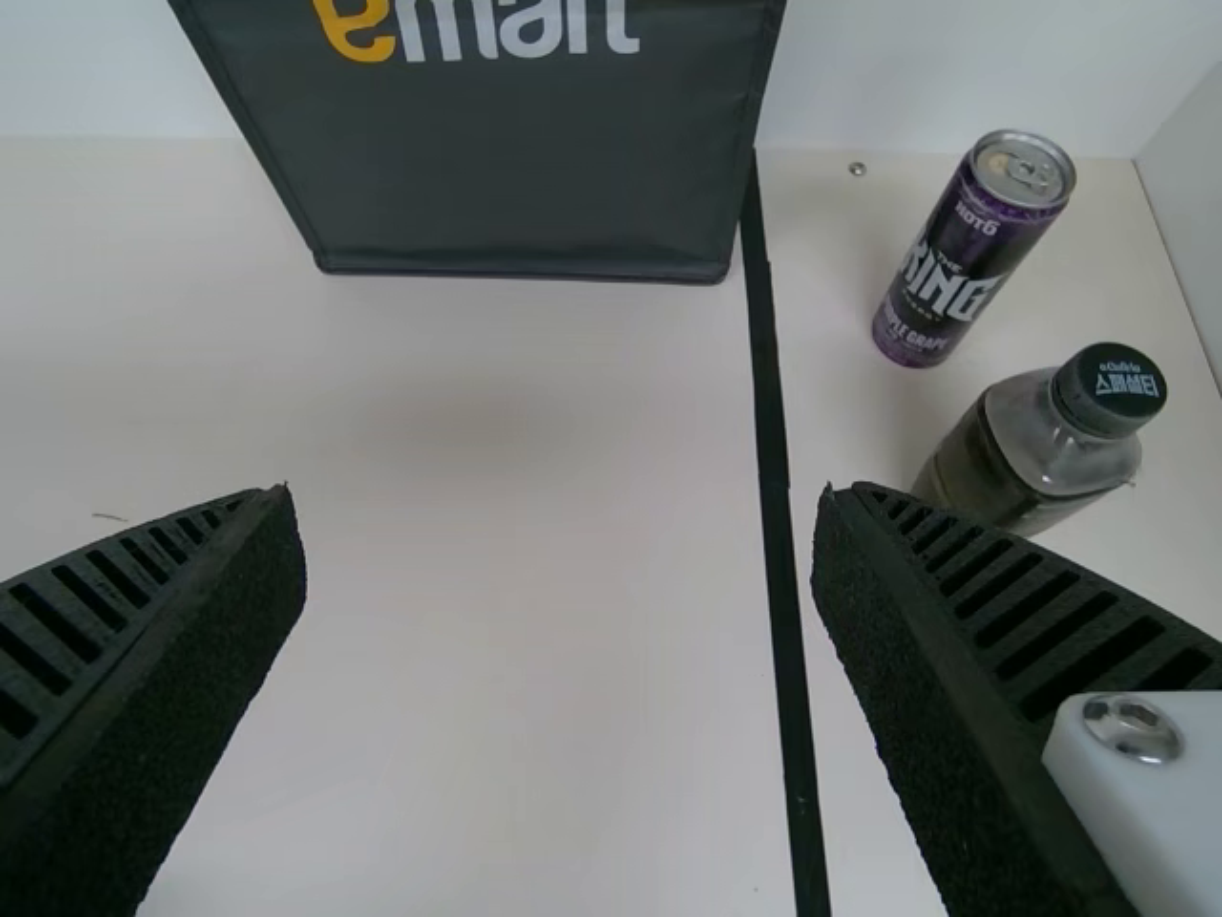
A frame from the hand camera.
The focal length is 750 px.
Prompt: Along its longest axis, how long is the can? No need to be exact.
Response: 15 centimeters

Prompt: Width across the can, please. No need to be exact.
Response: 6 centimeters

